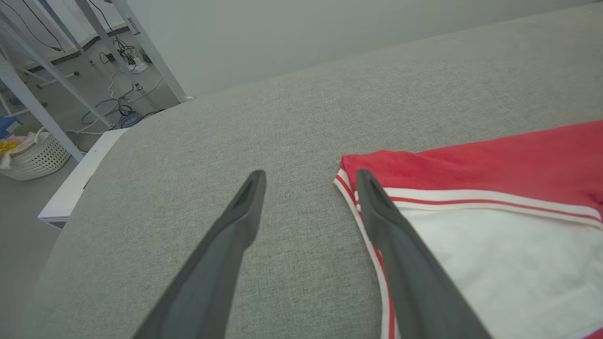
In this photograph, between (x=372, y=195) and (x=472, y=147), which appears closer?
(x=372, y=195)

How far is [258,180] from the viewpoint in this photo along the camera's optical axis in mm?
96

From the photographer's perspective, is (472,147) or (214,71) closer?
(472,147)

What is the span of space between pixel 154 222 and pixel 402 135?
273mm

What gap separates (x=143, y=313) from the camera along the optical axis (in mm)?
187

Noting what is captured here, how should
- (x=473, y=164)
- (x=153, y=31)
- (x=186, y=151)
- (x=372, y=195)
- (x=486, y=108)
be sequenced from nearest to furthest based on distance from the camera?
(x=372, y=195) → (x=473, y=164) → (x=486, y=108) → (x=186, y=151) → (x=153, y=31)

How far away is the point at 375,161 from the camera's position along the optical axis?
205 mm

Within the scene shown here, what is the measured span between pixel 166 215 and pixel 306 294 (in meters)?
0.167

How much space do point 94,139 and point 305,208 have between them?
137.0 centimetres

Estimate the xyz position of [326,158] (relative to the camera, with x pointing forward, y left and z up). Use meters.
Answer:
(0.237, -0.026, 0.011)

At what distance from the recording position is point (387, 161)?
7.91 inches

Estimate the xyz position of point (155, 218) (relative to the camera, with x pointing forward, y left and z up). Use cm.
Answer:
(24.2, 15.5, -5.2)

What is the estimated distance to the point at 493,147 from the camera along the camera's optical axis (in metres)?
0.195

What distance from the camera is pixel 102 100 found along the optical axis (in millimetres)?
1401

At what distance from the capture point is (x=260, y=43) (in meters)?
0.556

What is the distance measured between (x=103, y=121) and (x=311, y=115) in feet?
4.269

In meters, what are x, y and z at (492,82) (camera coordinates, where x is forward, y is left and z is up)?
(0.256, -0.221, 0.100)

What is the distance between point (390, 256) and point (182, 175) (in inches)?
10.23

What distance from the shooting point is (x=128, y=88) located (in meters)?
1.436

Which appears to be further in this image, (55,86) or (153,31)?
(55,86)

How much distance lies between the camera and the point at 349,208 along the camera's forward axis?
7.87 inches

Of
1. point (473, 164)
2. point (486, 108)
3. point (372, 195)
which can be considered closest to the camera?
point (372, 195)

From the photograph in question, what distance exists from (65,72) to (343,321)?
3050 millimetres
